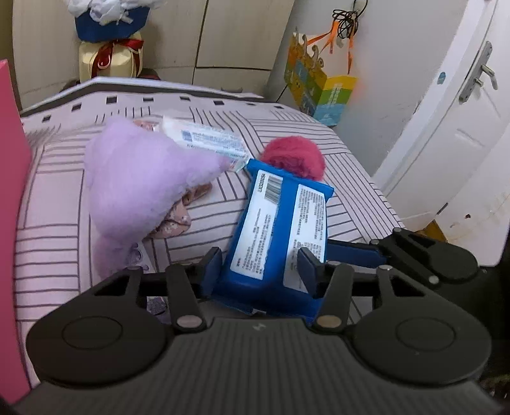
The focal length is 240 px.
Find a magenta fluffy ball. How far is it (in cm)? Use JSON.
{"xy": [294, 156], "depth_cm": 21.0}
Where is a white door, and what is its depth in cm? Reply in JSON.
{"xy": [452, 127], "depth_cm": 53.0}
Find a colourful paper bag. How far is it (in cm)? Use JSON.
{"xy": [318, 93], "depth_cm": 57.5}
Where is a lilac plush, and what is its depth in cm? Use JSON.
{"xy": [140, 182], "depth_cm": 12.2}
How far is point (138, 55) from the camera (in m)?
0.49
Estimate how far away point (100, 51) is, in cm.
41.4
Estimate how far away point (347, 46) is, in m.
0.55
